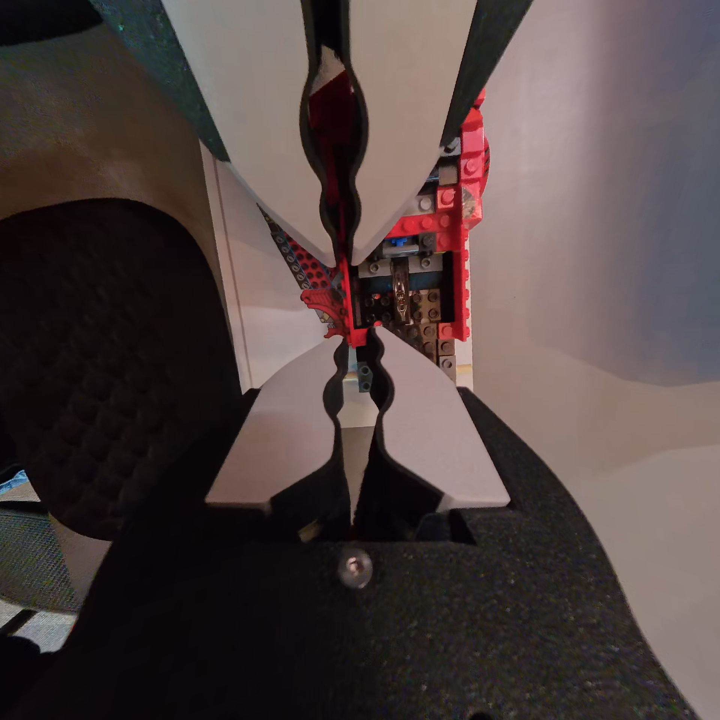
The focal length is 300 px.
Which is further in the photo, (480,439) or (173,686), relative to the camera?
(480,439)

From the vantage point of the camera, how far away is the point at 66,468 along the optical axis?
0.165m

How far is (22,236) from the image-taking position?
0.145 metres

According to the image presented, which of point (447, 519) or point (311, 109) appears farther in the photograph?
point (311, 109)

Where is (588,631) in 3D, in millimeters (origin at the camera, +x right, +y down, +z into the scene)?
(33, 39, 43)

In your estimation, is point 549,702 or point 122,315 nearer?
point 549,702

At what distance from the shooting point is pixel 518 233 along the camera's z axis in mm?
149

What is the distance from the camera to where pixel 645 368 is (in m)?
0.157

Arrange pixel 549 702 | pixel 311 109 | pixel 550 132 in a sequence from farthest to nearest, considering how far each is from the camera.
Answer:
pixel 550 132 > pixel 311 109 > pixel 549 702

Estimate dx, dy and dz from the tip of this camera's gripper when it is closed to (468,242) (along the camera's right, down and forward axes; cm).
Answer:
(5.4, -4.8, 0.4)

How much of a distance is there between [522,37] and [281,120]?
13.6 cm

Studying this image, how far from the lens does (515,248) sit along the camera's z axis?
15.0cm

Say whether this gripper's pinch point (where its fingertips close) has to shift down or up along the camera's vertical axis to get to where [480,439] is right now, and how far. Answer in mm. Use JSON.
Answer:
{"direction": "down", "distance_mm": 30}

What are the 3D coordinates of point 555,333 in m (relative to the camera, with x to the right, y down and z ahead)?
(0.102, -0.014, 0.157)

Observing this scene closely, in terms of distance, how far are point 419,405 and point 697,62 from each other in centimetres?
19.7

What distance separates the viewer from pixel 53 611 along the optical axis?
0.842 ft

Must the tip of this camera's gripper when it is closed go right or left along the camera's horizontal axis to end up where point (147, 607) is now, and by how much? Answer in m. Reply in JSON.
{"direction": "left", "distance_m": 0.031}

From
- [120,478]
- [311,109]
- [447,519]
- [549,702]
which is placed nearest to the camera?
[549,702]

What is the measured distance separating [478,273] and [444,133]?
0.083m

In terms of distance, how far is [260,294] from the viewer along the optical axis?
16.1 centimetres

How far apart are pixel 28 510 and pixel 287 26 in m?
0.371

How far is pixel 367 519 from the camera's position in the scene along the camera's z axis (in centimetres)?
18.1

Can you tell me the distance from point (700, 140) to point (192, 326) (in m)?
0.252

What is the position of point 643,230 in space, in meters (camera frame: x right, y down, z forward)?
(0.136, -0.062, 0.145)

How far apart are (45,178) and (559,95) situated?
254mm

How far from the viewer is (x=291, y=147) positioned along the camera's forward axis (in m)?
0.081

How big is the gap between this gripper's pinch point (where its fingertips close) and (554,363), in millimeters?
106
